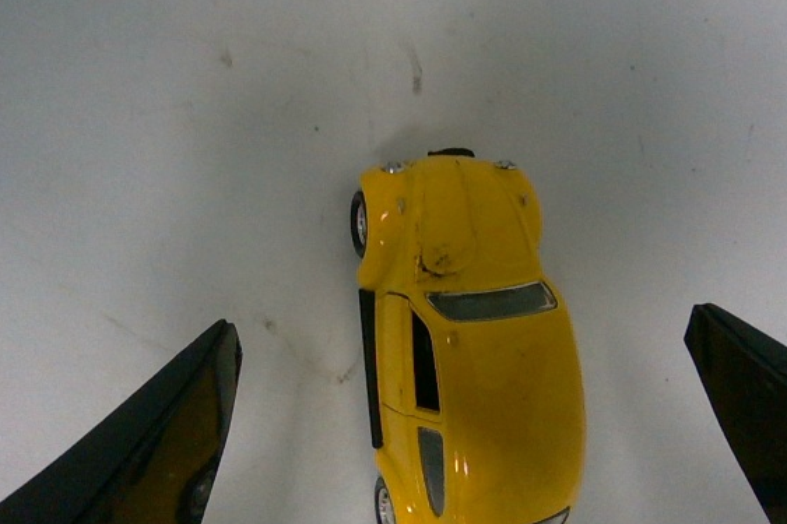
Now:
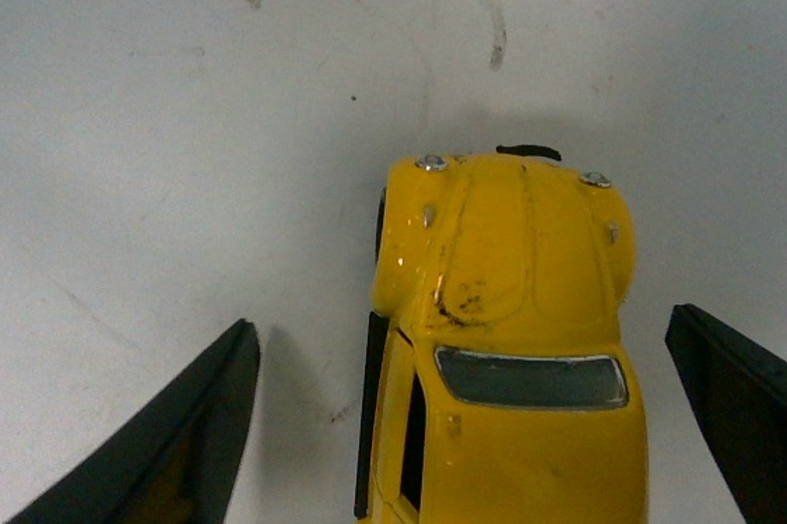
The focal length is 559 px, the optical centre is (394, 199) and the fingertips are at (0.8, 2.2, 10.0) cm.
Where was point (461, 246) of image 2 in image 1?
[428, 222]
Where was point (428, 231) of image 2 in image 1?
[402, 216]
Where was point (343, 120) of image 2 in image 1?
[310, 147]
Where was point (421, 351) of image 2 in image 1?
[416, 299]
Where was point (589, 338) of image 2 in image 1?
[523, 272]
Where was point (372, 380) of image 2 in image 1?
[369, 340]
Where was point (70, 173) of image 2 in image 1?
[94, 217]
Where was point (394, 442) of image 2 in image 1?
[404, 371]
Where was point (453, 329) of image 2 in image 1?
[434, 280]
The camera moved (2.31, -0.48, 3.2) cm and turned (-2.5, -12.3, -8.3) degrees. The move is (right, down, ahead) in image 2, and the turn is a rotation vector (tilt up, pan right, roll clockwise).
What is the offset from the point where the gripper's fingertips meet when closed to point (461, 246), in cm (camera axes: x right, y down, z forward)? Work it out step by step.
Same point in image 1: (428, 222)
Lens distortion: small
Without the rotation = (428, 222) rotated by (2.5, 12.3, 8.3) degrees = (549, 212)
Shift in x = 549 - 461 = 88 px
Pixels from centre = 549 - 394 = 155 px
Depth = (focal length × move right - pixels from centre × move ahead) / shift = (559 × 2.31 - 155 × 3.2) / 88 = (1291.29 - 496) / 88 = 795.29 / 88 = 9.0 cm
Right of the camera = (x - centre x) × depth / focal length = (461 - 394) × 9.0 / 559 = 1.1 cm
Down from the camera = (y - centre y) × depth / focal length = (246 - 199) × 9.0 / 559 = 0.8 cm
Offset = (right, down, depth) - fingertips = (1.1, 0.8, 9.0) - (0.8, 2.2, 10.0) = (0.3, -1.4, -1.0) cm
If I closed now, would that point be between the fingertips? no
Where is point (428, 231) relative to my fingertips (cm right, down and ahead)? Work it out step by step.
Same point in image 1: (402, 216)
Lens distortion: small
Without the rotation = (402, 216) rotated by (2.5, 12.3, 8.3) degrees = (523, 202)
Shift in x = 523 - 428 = 95 px
Pixels from centre = 523 - 394 = 129 px
Depth = (focal length × move right - pixels from centre × move ahead) / shift = (559 × 2.31 - 129 × 3.2) / 95 = (1291.29 - 412.8) / 95 = 878.49 / 95 = 9.2 cm
Right of the camera = (x - centre x) × depth / focal length = (428 - 394) × 9.2 / 559 = 0.6 cm
Down from the camera = (y - centre y) × depth / focal length = (231 - 199) × 9.2 / 559 = 0.5 cm
Offset = (right, down, depth) - fingertips = (0.6, 0.5, 9.2) - (0.8, 2.2, 10.0) = (-0.2, -1.7, -0.8) cm
If I closed now, would that point be between the fingertips? no
